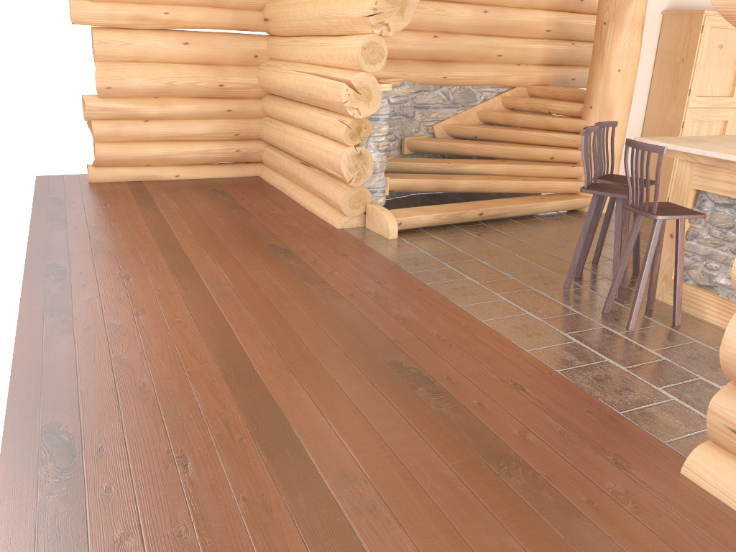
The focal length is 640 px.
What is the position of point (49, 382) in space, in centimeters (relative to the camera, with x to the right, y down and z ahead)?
(-180, 60, 361)

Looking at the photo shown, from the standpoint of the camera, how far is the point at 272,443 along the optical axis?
314cm

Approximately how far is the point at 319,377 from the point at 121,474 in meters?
1.26

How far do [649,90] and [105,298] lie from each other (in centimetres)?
691

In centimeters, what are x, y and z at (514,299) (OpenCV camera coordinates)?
(117, 19, 510)

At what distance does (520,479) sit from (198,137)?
290 inches

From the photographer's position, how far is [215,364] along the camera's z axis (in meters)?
3.88

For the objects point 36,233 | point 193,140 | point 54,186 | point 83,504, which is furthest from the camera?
point 193,140

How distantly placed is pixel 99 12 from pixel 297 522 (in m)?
7.50

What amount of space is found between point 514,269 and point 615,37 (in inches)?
138

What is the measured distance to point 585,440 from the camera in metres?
3.26

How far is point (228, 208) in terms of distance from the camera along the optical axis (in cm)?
756

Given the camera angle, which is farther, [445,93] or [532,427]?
[445,93]

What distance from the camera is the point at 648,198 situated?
172 inches

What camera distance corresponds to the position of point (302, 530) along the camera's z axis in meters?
2.58

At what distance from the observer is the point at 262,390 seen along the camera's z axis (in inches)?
142

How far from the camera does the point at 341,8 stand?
253 inches

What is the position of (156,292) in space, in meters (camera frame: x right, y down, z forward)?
(-1.64, 0.13, 4.95)

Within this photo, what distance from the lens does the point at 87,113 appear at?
8280mm

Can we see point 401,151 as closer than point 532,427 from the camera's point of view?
No

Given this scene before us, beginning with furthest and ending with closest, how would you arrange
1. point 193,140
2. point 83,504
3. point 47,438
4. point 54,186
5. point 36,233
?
1. point 193,140
2. point 54,186
3. point 36,233
4. point 47,438
5. point 83,504

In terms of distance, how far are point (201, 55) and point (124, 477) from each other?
706 cm

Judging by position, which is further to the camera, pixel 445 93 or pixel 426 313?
pixel 445 93
